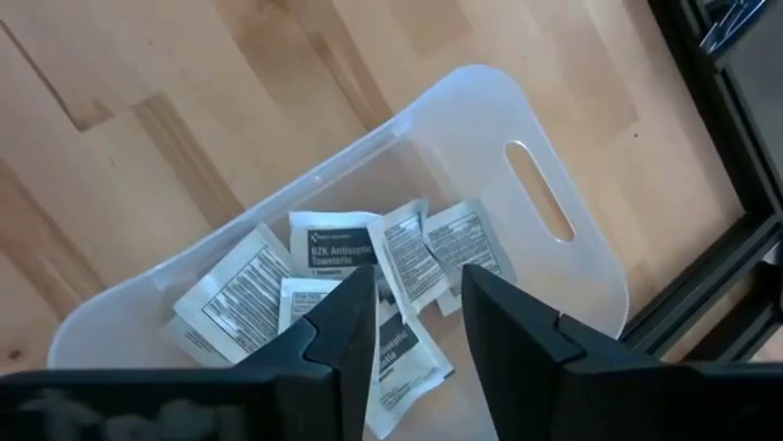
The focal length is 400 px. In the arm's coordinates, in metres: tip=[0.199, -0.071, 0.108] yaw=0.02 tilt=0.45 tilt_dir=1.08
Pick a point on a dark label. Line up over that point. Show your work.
Dark label: at (338, 246)
Going straight down, the gripper lands at: (363, 259)
Offset right in the picture ≈ -0.014 m
Offset up in the picture ≈ 0.006 m
Picture right, in the arm's axes = (cos(yaw), sin(yaw)) = (cos(0.02), sin(0.02)) = (1.000, 0.020)
Picture up, in the arm's axes = (-sin(yaw), cos(yaw)) = (-0.020, 1.000)
Move = offset right × picture right + offset up × picture up = -0.014 × (1.000, 0.020) + 0.006 × (-0.020, 1.000) = (-0.014, 0.006) m
Goal = tip + move = (0.199, -0.071) + (-0.014, 0.006) = (0.185, -0.065) m
Length of the move = √((-0.014)² + 0.006²) = 0.015 m
Lined up before the move (within 0.02 m)? 0.015 < 0.02, so yes
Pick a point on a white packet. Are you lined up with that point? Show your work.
White packet: at (229, 306)
Going straight down, the gripper lands at: (363, 259)
Offset right in the picture ≈ -0.065 m
Offset up in the picture ≈ -0.021 m
Picture right, in the arm's axes = (cos(yaw), sin(yaw)) = (cos(0.02), sin(0.02)) = (1.000, 0.020)
Picture up, in the arm's axes = (-sin(yaw), cos(yaw)) = (-0.020, 1.000)
Move = offset right × picture right + offset up × picture up = -0.065 × (1.000, 0.020) + (-0.021) × (-0.020, 1.000) = (-0.065, -0.022) m
Goal = tip + move = (0.199, -0.071) + (-0.065, -0.022) = (0.134, -0.093) m
Length of the move = √((-0.065)² + (-0.022)²) = 0.069 m
Lined up (within 0.02 m)? 0.069 ≥ 0.02, so no
